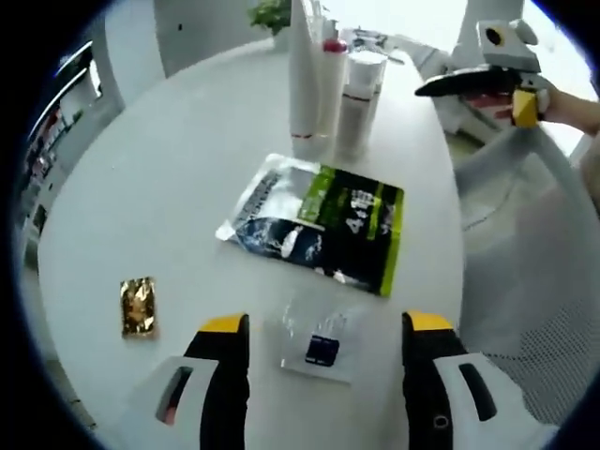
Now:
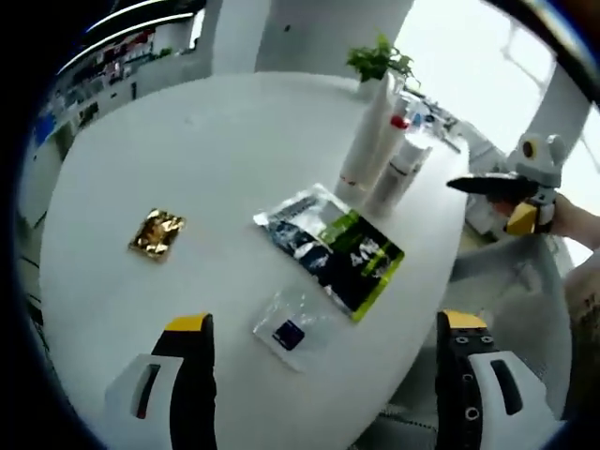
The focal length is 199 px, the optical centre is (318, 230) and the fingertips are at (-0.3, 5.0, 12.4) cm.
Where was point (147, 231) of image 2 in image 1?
[128, 310]
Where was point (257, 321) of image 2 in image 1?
[281, 353]
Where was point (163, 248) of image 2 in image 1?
[150, 321]
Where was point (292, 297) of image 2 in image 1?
[305, 305]
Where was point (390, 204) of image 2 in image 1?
[363, 140]
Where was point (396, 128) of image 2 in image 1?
[333, 54]
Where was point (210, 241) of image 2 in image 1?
[187, 287]
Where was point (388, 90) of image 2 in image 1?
[307, 18]
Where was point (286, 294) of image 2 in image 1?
[297, 305]
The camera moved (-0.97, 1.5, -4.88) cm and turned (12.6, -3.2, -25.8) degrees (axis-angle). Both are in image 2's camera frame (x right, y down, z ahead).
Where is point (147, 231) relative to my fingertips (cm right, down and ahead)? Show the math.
Match in image 1: (128, 310)
Lens distortion: too large to triangulate
Depth by eye ~ 16.9 cm
Right of the camera ~ -20.0 cm
Down from the camera ~ 0.1 cm
From the fingertips = (right, down, depth) - fingertips = (-20.0, 0.1, 16.9) - (-0.3, 5.0, 12.4) = (-19.7, -4.9, 4.5) cm
Is that point where the fingertips would close? no
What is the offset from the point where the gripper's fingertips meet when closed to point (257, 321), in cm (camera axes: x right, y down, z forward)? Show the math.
Match in image 1: (281, 353)
Lens distortion: large, but it mostly cancels out here
Corrected for the turn = (281, 353) rotated by (-12.6, 3.2, 25.8) degrees = (219, 387)
Disparity in y = 387 - 321 = 66 px
Pixels from centre = 387 - 230 = 157 px
Depth = (focal length * move down - pixels from centre * move ahead) / disparity = (199 * 1.5 - 157 * (-4.88)) / 66 = (298.5 - (-766.16)) / 66 = 1064.66 / 66 = 16.1 cm
Right of the camera ~ -5.5 cm
Down from the camera ~ 8.2 cm
From the fingertips = (right, down, depth) - fingertips = (-5.5, 8.2, 16.1) - (-0.3, 5.0, 12.4) = (-5.2, 3.2, 3.7) cm
Is that point where the fingertips would close? no
